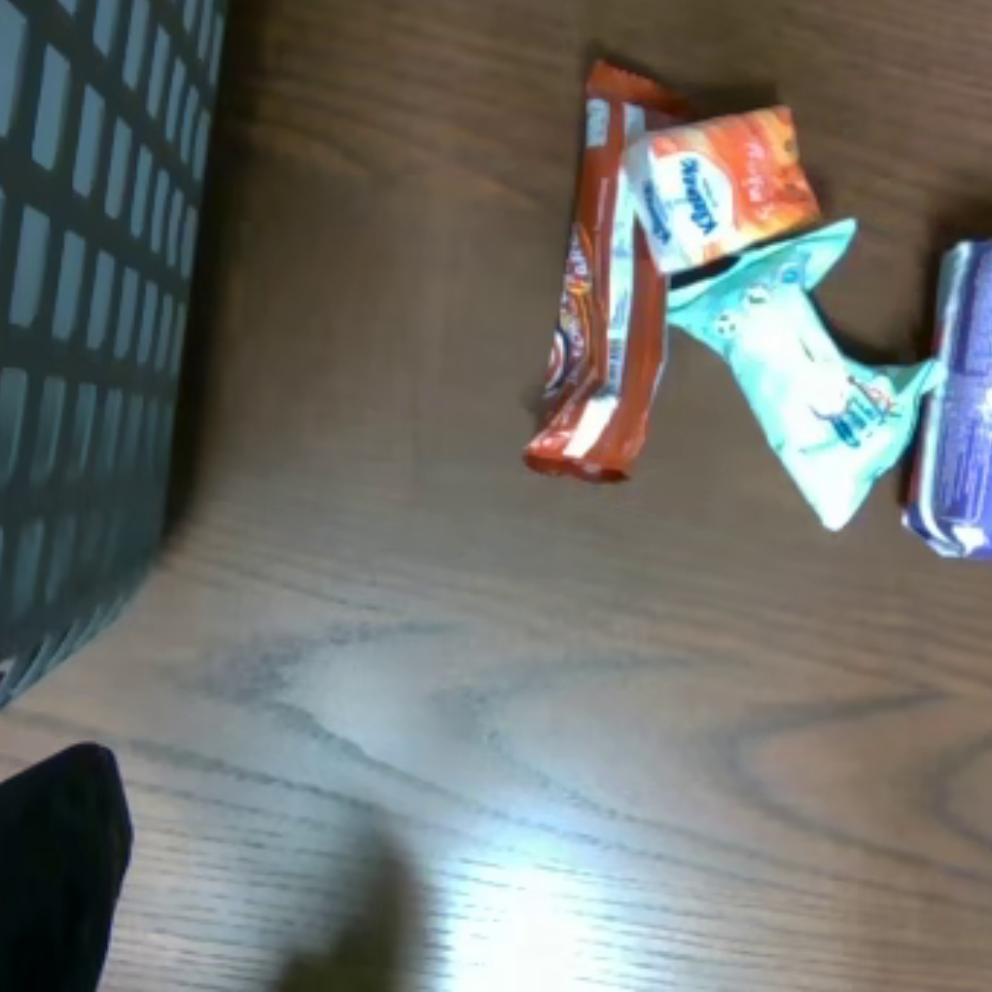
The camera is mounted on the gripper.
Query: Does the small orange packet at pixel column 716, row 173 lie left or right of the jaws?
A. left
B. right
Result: B. right
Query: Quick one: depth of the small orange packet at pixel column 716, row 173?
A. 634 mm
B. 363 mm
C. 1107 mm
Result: B. 363 mm
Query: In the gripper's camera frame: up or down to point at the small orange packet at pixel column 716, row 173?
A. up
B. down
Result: A. up
